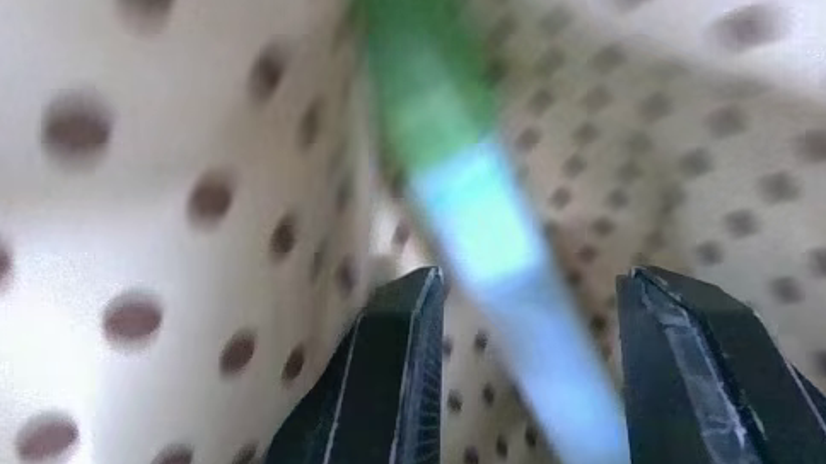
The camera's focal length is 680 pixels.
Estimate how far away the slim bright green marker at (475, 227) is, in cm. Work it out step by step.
Actual span ≈ 1.7 cm
Edges: (434, 243), (530, 206)
Apparent span = sqrt((530 - 434)^2 + (243 - 206)^2) = 103 px
Distance = focal length * actual span / apparent span = 680 * 1.7 / 103 = 11.2 cm
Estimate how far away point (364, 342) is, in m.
0.075
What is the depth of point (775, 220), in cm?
9.2
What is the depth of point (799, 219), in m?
0.088
